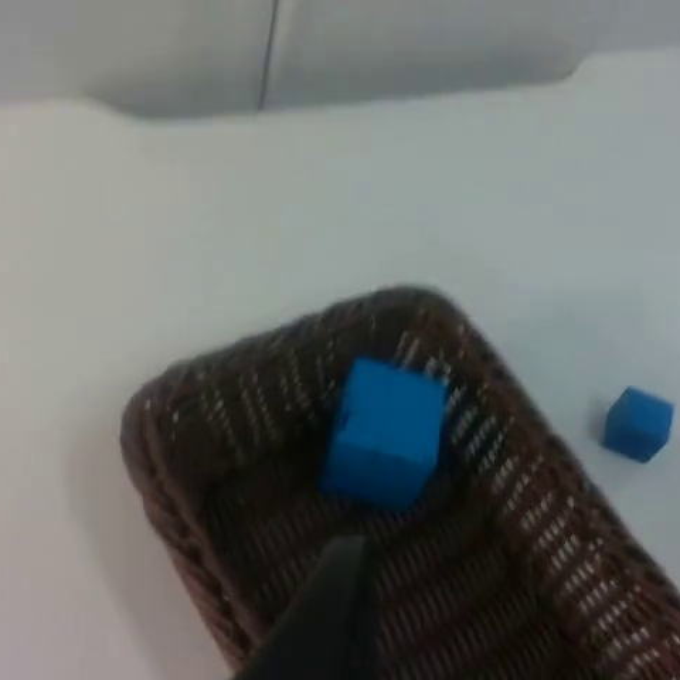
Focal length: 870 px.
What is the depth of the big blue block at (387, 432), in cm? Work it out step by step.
Physical size ≈ 6.9 cm
Edge pixels: (370, 501), (404, 370)
Apparent size = √((404 - 370)² + (501 - 370)²) = 135 px
Depth = focal length × physical size / apparent size = 870 × 6.9 / 135 = 44.5 cm
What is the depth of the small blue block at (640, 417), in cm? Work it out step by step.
Physical size ≈ 3.9 cm
Edge pixels: (625, 456), (650, 396)
Apparent size = √((650 - 625)² + (456 - 396)²) = 65 px
Depth = focal length × physical size / apparent size = 870 × 3.9 / 65 = 52.2 cm
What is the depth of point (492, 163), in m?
0.650
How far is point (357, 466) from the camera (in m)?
0.418
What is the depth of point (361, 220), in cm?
58.2
